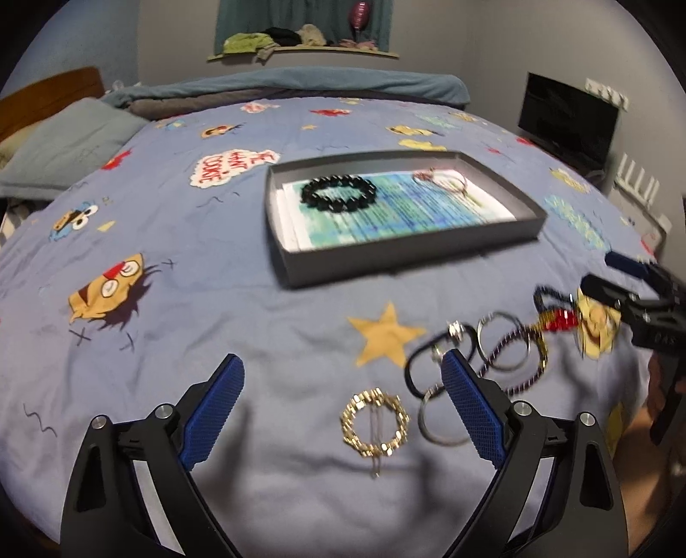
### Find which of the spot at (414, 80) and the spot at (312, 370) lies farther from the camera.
spot at (414, 80)

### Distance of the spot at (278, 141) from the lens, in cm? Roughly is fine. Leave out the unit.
47

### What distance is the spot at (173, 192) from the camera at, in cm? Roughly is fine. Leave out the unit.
31

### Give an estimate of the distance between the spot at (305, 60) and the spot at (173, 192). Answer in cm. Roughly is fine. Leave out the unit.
216

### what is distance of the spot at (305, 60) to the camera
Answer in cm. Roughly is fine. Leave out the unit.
161

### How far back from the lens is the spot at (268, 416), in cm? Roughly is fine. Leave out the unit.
13

